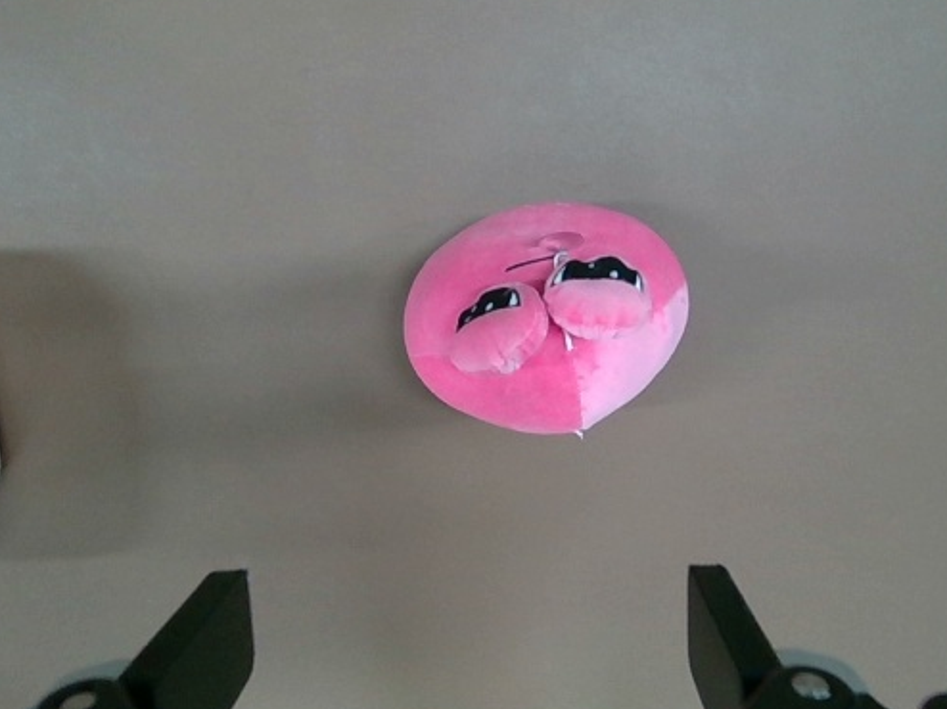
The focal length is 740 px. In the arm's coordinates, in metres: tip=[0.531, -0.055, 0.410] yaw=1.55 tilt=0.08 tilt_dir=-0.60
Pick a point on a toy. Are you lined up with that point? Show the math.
Toy: at (547, 313)
Where the gripper would land: (514, 341)
Error right in the image ≈ 0.017 m
Error up in the image ≈ 0.013 m
Image right, in the arm's axes = (cos(yaw), sin(yaw)) = (cos(1.55), sin(1.55)) = (0.021, 1.000)
Image up, in the arm's axes = (-sin(yaw), cos(yaw)) = (-1.000, 0.021)
Move = error right · image right + error up · image up = 0.017 · (0.021, 1.000) + 0.013 · (-1.000, 0.021) = (-0.013, 0.017) m
Target = tip + move = (0.531, -0.055) + (-0.013, 0.017) = (0.518, -0.038) m
Length of the move = √((-0.013)² + 0.017²) = 0.021 m
Lined up (within 0.02 m)? 0.021 ≥ 0.02, so no
